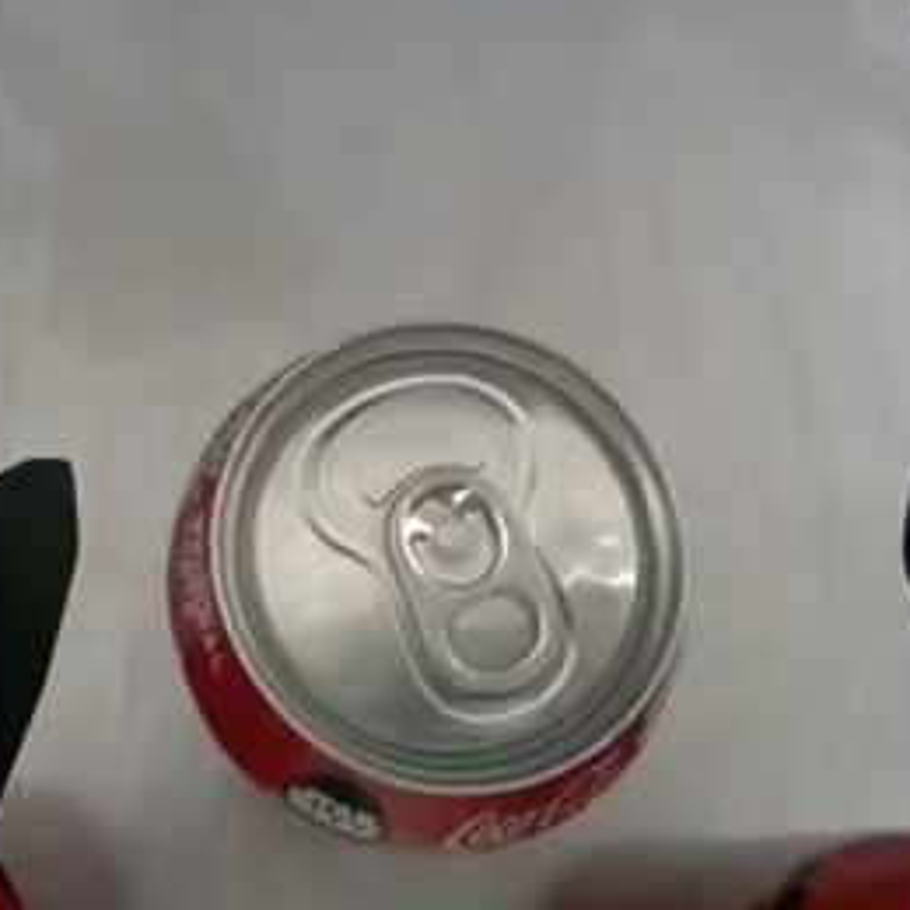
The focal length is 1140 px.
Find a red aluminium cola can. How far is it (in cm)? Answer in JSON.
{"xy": [435, 575], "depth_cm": 13.0}
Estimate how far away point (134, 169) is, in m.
0.291
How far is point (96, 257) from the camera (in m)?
0.279
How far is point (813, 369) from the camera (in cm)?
28.3
